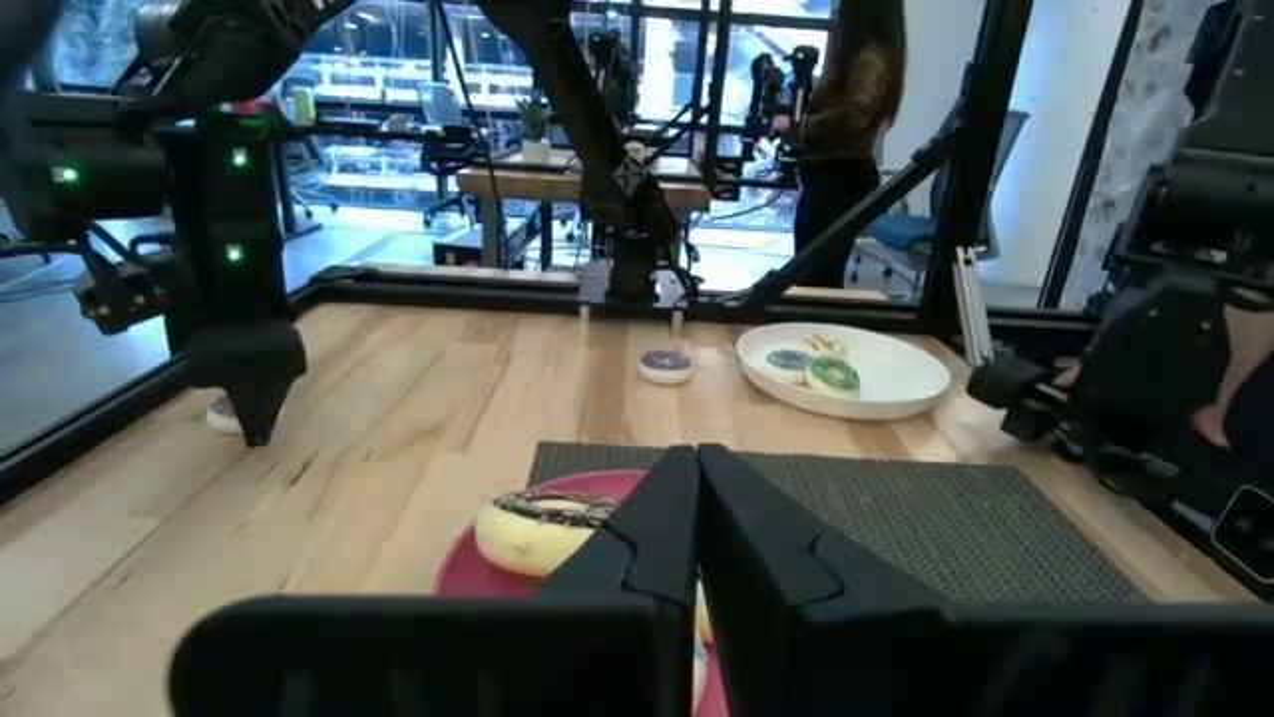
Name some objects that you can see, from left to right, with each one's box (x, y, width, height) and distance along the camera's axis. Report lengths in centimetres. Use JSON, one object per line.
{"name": "wooden desk", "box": [0, 305, 1252, 412], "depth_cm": 49.2}
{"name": "office chair", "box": [416, 82, 66, 147], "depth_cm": 343.9}
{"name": "pink plate", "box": [434, 470, 293, 247], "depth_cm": 31.2}
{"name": "toy donut", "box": [474, 490, 143, 88], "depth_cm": 29.1}
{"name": "gray woven placemat", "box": [530, 442, 617, 161], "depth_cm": 40.4}
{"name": "toy donut", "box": [639, 351, 54, 35], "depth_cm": 60.1}
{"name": "white plate", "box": [737, 323, 215, 97], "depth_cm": 60.8}
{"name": "toy donut", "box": [762, 347, 52, 39], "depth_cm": 60.0}
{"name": "toy donut", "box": [802, 335, 44, 25], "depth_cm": 65.0}
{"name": "toy donut", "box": [806, 357, 54, 41], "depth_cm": 58.0}

